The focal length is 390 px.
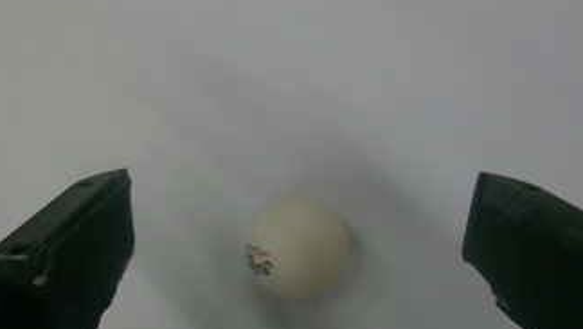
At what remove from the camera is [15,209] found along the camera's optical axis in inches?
6.55

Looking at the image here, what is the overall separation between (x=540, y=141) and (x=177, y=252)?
0.640ft

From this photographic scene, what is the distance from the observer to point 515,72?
233 millimetres

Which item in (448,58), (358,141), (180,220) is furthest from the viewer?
(448,58)

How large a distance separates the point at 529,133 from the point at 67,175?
0.237 metres

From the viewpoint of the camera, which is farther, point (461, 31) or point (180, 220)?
point (461, 31)

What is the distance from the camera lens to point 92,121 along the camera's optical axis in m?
0.188

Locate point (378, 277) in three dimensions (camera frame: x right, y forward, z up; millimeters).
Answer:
(39, 178, -51)

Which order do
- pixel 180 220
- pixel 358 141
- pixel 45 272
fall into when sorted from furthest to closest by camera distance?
1. pixel 358 141
2. pixel 180 220
3. pixel 45 272

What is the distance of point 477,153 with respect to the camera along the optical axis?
20.9 centimetres

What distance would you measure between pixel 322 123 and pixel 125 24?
0.124m

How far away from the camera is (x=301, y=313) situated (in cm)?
16.8

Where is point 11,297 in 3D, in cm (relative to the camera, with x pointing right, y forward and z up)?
(-4.4, 5.7, -2.1)

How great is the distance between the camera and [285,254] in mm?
139

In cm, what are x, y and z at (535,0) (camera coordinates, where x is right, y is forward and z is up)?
(15.2, 25.8, 10.3)

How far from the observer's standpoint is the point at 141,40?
21.0cm

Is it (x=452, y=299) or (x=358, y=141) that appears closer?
(x=452, y=299)

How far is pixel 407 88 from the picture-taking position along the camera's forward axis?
0.220 metres

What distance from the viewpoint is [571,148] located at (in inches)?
8.58

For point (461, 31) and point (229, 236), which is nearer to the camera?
point (229, 236)

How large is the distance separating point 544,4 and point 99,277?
29.4cm

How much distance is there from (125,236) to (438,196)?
156 mm

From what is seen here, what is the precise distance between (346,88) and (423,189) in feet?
0.217
